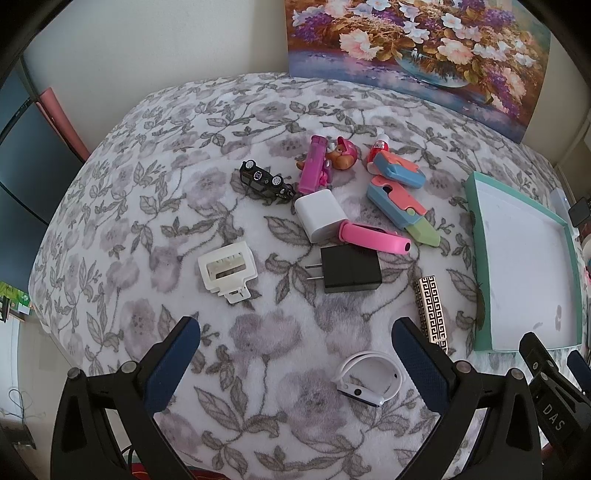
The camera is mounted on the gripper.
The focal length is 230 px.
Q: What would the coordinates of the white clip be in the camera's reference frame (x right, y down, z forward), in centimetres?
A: -6.3, 1.4, 20.5
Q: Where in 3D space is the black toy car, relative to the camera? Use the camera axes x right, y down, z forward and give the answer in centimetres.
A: -2.6, -7.2, 23.4
